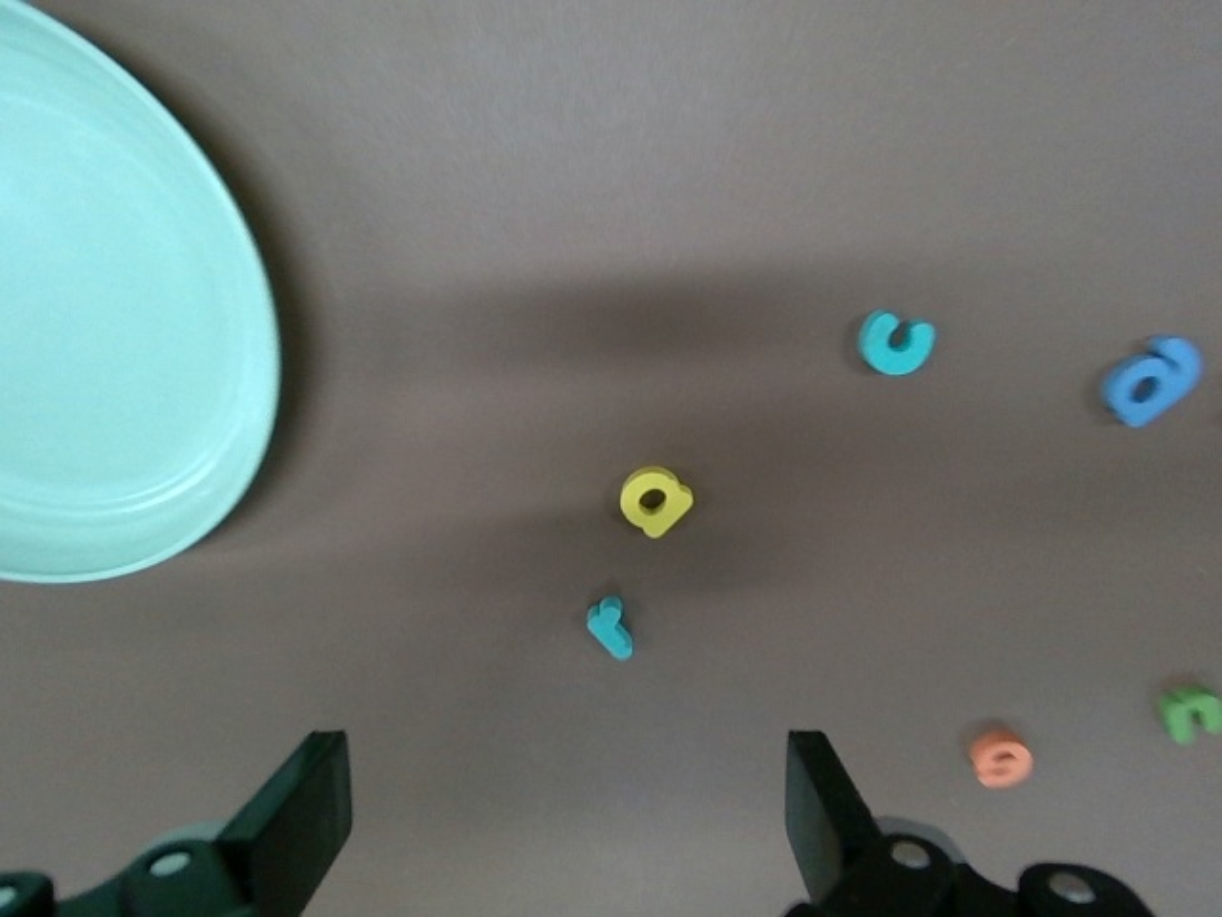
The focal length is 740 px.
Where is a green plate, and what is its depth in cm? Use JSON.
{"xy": [138, 316], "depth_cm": 25.8}
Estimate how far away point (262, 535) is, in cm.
29.7
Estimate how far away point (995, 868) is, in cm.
37.1
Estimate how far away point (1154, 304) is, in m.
0.27
